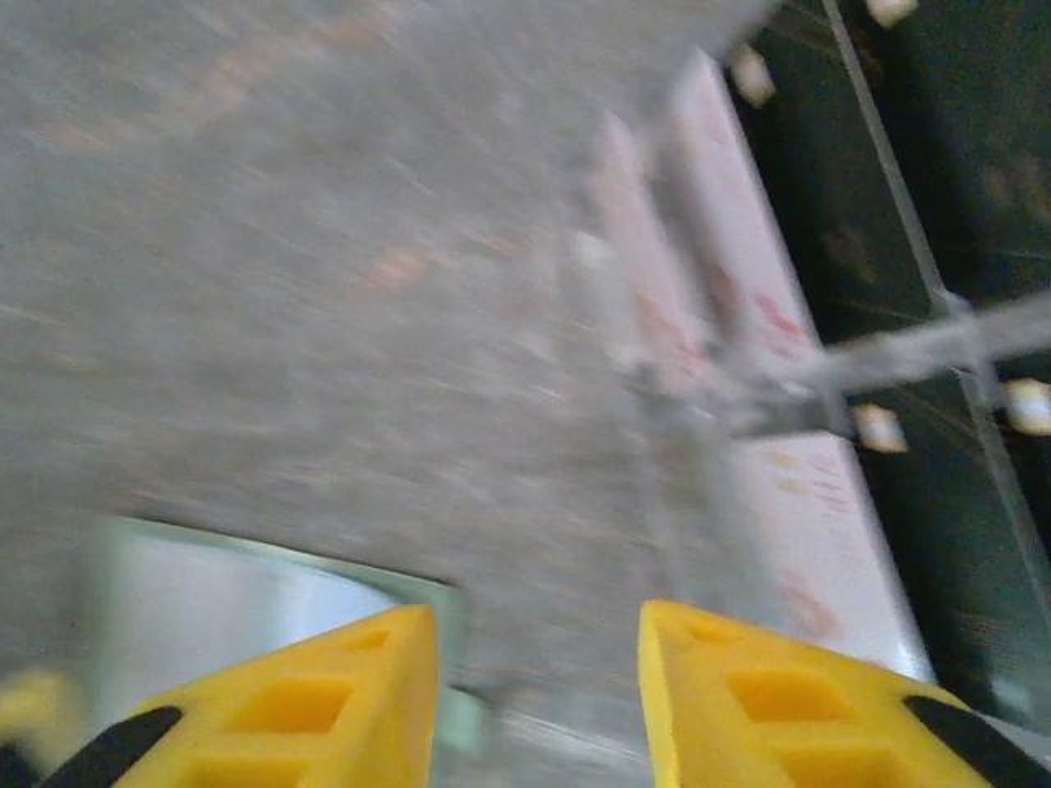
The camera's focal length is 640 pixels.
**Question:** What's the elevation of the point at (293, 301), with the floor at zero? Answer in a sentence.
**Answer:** It's 0.0cm up.

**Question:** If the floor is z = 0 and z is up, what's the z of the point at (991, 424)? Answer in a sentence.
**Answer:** It's 9.4cm up.

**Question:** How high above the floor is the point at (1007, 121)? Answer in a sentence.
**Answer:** Its height is 10.1cm.

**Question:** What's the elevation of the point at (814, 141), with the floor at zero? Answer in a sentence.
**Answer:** Its height is 8.0cm.

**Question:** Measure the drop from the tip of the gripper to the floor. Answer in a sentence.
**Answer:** The tips are 15.3cm up.

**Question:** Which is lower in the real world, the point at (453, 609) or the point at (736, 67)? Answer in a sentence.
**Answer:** It's the point at (453, 609).

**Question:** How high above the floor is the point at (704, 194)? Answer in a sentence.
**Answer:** It's 4.6cm up.

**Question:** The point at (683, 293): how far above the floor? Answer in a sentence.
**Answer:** Its height is 2.6cm.

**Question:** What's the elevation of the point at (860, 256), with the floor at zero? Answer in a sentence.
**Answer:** Its height is 8.2cm.

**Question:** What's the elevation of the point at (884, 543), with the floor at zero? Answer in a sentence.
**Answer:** It's 6.6cm up.

